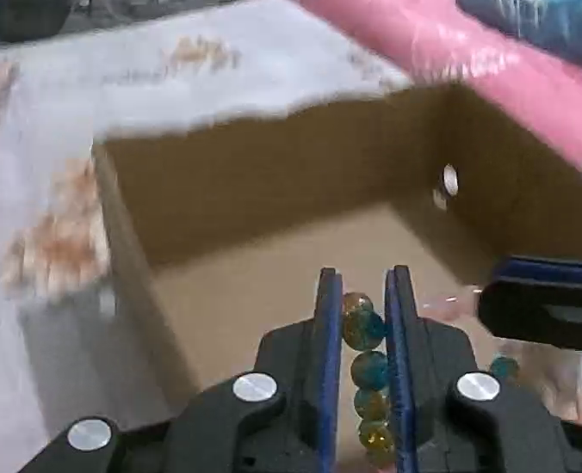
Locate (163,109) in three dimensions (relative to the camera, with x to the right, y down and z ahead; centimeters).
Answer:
(-13.6, -12.9, 53.1)

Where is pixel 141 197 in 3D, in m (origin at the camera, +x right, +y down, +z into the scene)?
(-0.097, -0.023, 0.334)

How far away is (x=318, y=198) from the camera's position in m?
0.418

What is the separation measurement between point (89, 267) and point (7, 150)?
174 millimetres

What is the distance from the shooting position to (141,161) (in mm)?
317

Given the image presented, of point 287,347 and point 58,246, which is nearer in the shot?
point 287,347

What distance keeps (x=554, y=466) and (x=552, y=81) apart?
0.705 m

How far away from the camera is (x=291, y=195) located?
15.82 inches

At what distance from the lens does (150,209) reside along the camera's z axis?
34.4cm

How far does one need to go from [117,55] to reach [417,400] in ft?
2.059

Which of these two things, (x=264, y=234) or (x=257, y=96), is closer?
(x=264, y=234)

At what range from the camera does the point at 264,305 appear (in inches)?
14.33

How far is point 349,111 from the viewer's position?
0.376 metres

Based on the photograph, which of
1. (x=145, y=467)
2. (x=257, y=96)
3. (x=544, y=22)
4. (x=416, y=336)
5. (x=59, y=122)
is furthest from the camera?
(x=544, y=22)

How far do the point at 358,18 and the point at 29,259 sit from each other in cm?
56.3

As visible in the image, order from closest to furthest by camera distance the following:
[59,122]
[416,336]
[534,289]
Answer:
[416,336]
[534,289]
[59,122]

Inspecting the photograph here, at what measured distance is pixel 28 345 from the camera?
1.025 feet

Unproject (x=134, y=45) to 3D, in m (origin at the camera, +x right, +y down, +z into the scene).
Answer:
(-0.207, -0.239, 0.631)

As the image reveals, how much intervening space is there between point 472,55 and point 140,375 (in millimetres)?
564

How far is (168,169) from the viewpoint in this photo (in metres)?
0.331

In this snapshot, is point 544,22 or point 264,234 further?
point 544,22

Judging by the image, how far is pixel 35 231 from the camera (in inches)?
15.06

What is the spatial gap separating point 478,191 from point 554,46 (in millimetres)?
457
